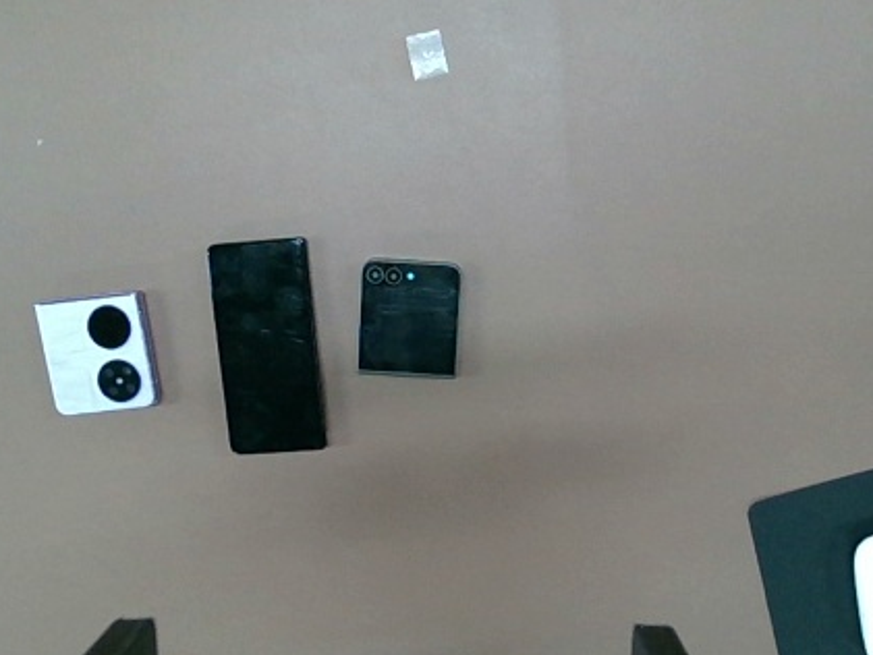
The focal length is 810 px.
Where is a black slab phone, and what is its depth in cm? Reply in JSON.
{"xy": [411, 297], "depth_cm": 58.2}
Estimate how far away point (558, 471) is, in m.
0.609
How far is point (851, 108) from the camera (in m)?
0.560
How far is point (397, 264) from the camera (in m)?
0.579
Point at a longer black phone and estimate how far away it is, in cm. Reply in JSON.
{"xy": [260, 276], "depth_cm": 57.5}
